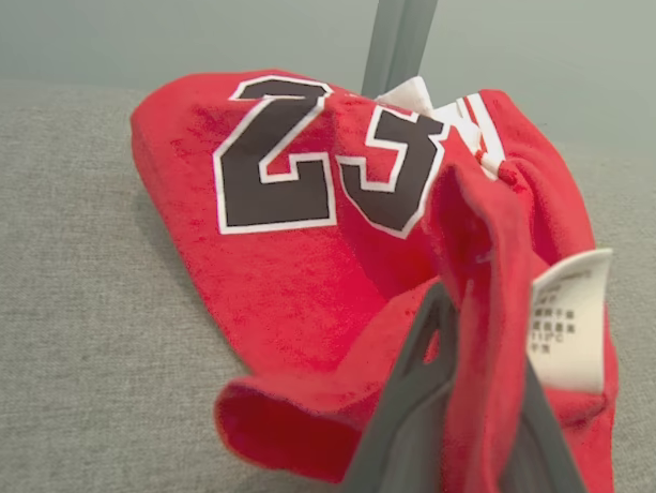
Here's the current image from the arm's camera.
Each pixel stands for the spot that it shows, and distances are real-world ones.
### How far is the spot at pixel 85,158 away from the spot at pixel 188,232?
about 10.0cm

### Calculate the distance from the spot at pixel 86,242 to the spot at pixel 406,108.
about 13.9cm

### Point to the red cloth, then give the depth in cm.
298,253, 21.2cm

